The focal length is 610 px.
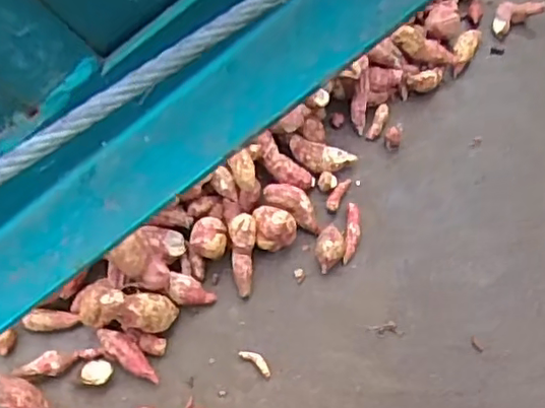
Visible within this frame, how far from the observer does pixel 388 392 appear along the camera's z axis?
124.5cm

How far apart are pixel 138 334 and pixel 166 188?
3.624 ft

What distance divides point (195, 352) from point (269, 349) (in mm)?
160

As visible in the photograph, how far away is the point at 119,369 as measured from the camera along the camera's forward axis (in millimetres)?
1276

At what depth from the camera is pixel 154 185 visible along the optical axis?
256 millimetres

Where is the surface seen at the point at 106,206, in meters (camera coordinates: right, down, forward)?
(-0.066, 0.003, 0.258)

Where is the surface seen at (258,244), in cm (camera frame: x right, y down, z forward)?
(-2.8, 9.9, 140.2)

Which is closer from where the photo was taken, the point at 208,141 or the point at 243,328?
the point at 208,141

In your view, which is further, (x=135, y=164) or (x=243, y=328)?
(x=243, y=328)

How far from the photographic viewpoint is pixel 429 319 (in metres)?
1.353

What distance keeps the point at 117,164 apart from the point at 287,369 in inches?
43.22

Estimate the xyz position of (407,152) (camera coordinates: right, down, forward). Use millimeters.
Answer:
(354, -126, 1596)

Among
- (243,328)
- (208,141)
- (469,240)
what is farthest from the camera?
(469,240)

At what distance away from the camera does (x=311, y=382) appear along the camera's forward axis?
4.163 feet

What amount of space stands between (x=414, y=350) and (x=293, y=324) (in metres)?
0.276

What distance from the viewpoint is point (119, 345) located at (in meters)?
1.279

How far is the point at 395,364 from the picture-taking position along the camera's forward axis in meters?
1.274

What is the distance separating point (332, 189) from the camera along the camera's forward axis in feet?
5.020

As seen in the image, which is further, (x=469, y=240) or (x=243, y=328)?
(x=469, y=240)

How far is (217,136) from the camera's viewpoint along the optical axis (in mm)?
250

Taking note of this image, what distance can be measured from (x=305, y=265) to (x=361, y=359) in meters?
0.258

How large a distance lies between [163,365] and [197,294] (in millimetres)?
171

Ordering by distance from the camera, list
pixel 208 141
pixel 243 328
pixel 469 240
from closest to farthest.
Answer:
pixel 208 141, pixel 243 328, pixel 469 240
